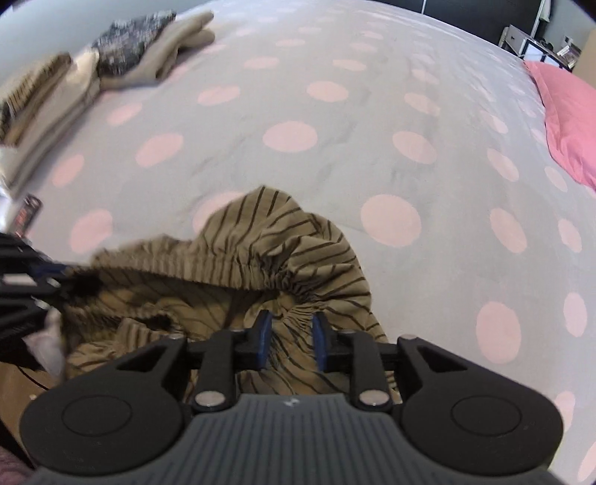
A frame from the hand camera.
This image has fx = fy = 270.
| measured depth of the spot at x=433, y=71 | 506 mm |
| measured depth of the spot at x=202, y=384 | 62 mm |
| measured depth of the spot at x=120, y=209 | 305 mm |
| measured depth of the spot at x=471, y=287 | 258 mm |
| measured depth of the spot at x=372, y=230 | 289 mm |
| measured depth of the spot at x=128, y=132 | 378 mm |
